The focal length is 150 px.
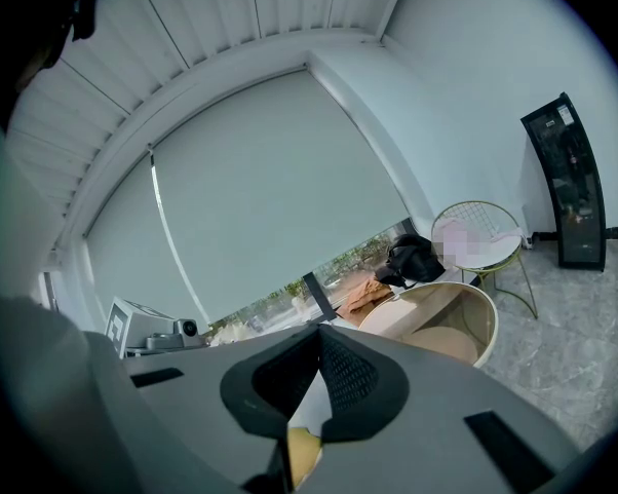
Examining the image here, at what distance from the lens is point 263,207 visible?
1.04 m

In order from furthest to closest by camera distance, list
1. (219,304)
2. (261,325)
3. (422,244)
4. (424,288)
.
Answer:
1. (261,325)
2. (219,304)
3. (422,244)
4. (424,288)

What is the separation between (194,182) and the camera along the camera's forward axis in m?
1.04

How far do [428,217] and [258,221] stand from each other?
1.19 m

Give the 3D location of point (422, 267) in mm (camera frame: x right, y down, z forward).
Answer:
(683, 123, 794)

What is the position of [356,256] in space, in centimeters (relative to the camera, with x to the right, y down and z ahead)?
(43.4, 8.4, 136.2)

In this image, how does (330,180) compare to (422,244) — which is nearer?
(422,244)

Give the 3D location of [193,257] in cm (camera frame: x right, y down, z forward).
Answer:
(-87.3, 7.4, 102.6)

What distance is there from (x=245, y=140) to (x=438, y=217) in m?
1.53

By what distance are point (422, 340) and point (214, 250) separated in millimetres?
1444

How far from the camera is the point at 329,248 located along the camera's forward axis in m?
1.03

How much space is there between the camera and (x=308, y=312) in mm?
1230

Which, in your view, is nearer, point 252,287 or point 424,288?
point 424,288

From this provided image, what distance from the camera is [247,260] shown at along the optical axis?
1.03 metres

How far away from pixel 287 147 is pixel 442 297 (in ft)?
4.70

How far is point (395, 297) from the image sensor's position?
80.0 cm

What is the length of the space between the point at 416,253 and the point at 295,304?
1.13 meters

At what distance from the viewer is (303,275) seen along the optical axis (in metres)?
1.03

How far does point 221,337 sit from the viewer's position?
4.428 feet

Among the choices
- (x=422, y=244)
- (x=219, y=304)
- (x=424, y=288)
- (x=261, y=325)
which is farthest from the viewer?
(x=261, y=325)

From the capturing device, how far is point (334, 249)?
1.03 metres

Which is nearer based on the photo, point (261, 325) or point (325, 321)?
point (325, 321)

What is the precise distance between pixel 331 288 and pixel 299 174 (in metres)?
0.95
